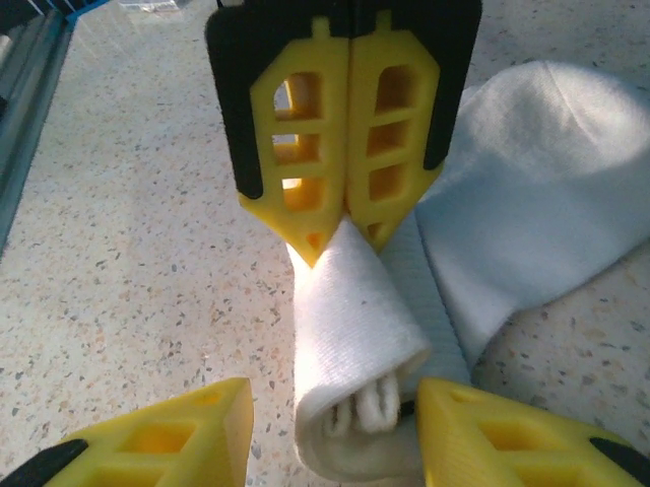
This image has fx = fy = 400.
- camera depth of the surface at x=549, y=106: 6.0 in
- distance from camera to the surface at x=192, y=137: 9.2 in
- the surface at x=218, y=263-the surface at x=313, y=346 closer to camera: The surface at x=313, y=346
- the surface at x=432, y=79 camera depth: 3.3 in
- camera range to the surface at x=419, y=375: 3.8 in
